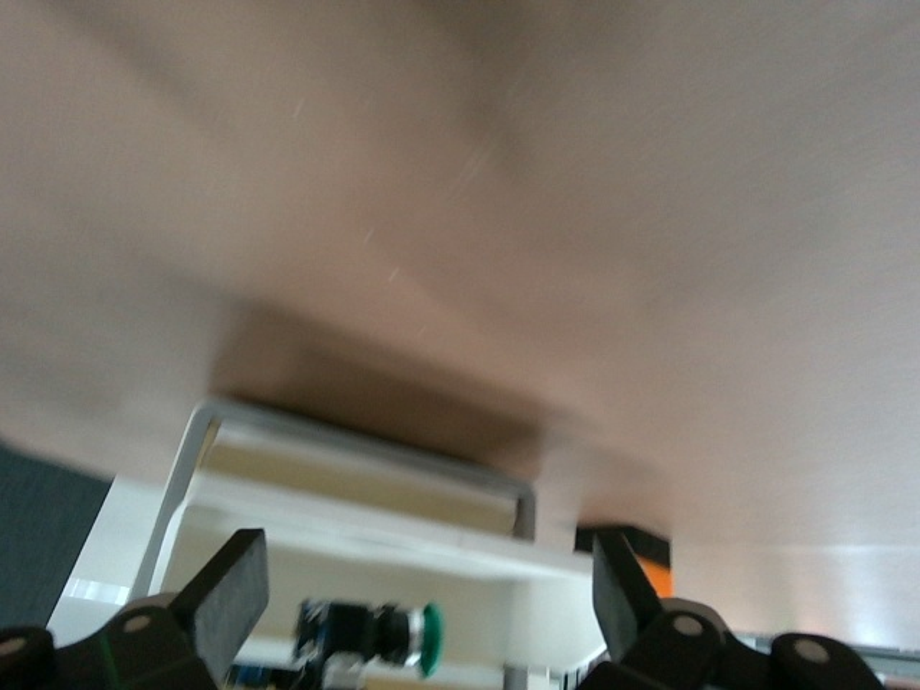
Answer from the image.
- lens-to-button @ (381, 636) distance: 31.4 cm
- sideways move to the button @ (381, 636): 3.7 cm to the left
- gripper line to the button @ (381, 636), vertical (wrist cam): 11.2 cm down
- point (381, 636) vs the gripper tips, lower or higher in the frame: lower
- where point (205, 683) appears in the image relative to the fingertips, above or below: below
